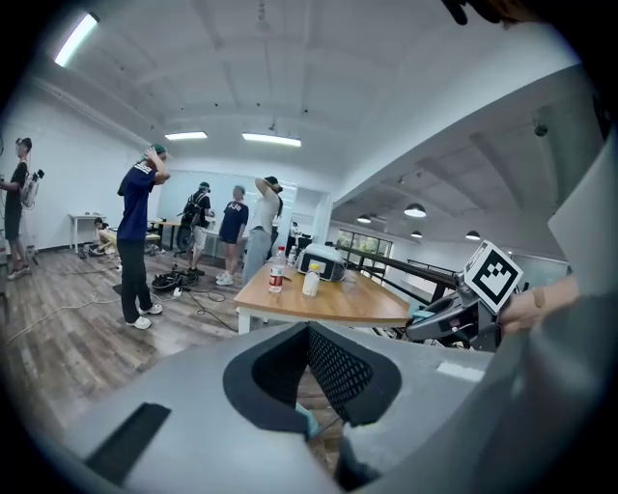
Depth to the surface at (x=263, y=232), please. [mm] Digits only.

1599

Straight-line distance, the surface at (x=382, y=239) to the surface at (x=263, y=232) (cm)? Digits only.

645.0

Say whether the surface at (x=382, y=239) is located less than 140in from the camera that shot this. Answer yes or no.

no

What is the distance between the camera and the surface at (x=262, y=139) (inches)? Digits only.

99.3

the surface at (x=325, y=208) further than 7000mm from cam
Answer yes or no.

no

